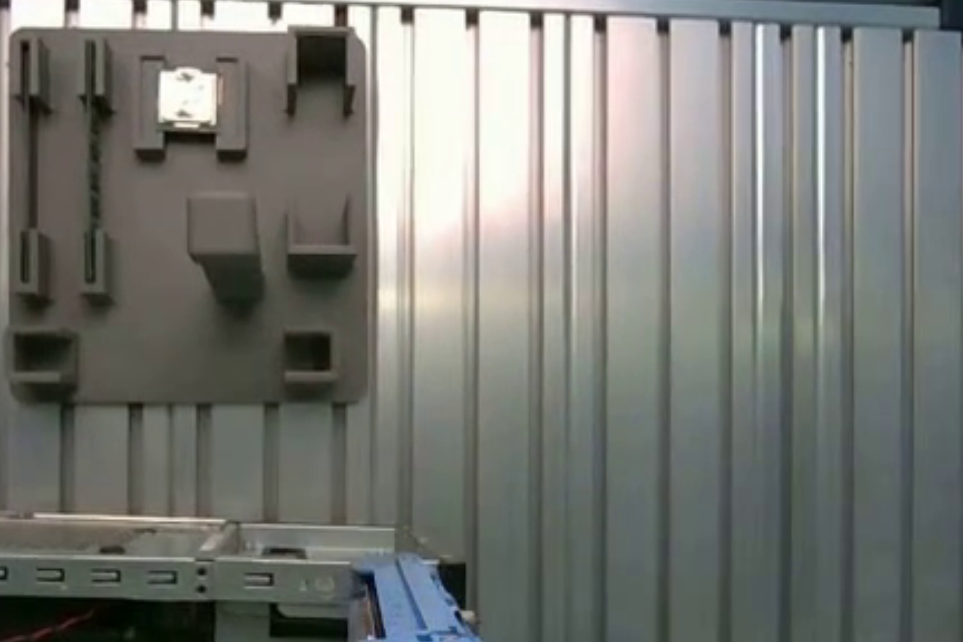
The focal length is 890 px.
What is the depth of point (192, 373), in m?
0.51
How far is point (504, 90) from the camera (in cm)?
53.2
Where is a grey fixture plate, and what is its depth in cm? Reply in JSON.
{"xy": [192, 226], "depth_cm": 37.6}
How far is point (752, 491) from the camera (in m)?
0.54
